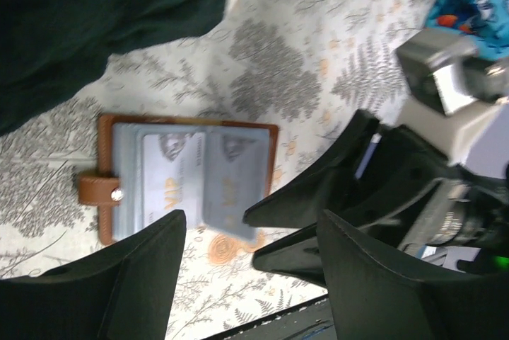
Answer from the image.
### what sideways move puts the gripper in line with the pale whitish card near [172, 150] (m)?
Left 0.06 m

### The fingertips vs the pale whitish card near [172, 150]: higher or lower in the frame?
Lower

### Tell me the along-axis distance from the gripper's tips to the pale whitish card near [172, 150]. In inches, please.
3 in

